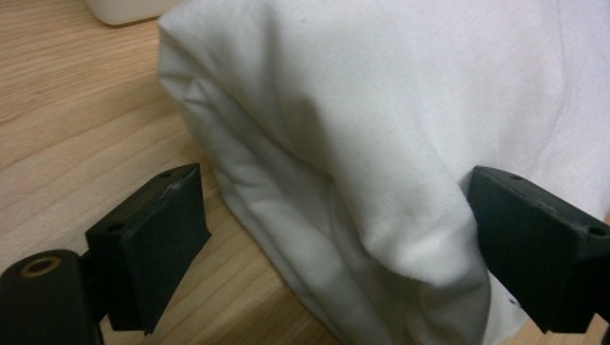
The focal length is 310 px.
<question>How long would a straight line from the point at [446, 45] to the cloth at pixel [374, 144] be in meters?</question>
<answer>0.04</answer>
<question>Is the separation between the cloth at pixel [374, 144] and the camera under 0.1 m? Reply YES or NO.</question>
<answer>YES</answer>
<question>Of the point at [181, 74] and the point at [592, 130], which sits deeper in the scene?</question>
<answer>point at [592, 130]</answer>
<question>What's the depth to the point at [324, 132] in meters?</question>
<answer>0.06</answer>
